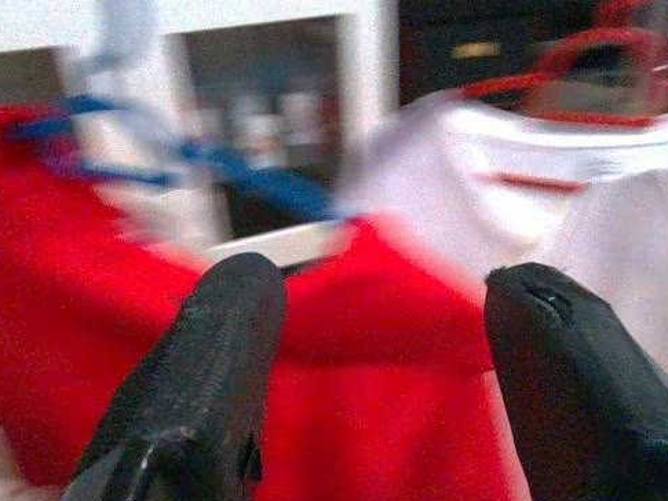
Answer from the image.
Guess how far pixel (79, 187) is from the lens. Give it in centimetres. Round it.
28
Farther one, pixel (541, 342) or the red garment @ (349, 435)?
red garment @ (349, 435)
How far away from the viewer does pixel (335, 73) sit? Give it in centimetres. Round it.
86
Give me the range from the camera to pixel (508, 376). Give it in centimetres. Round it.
9
